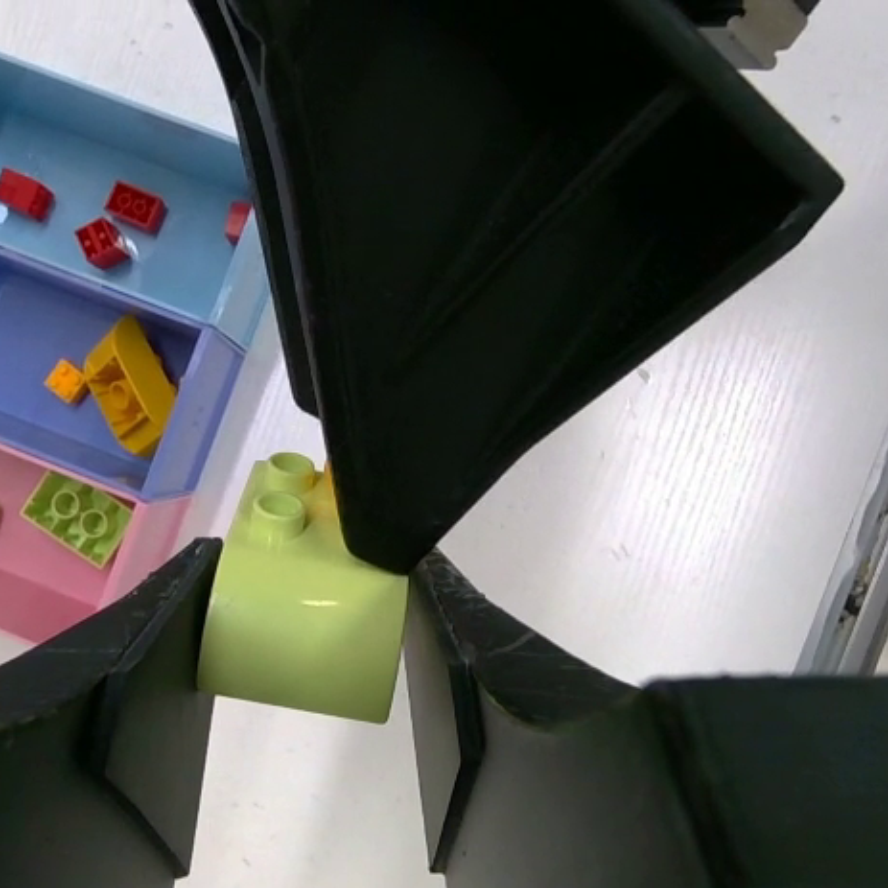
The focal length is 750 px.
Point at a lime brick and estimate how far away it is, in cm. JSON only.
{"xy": [303, 624], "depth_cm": 11.7}
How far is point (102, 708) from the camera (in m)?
0.07
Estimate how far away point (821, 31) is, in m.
0.35
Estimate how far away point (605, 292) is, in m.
0.10
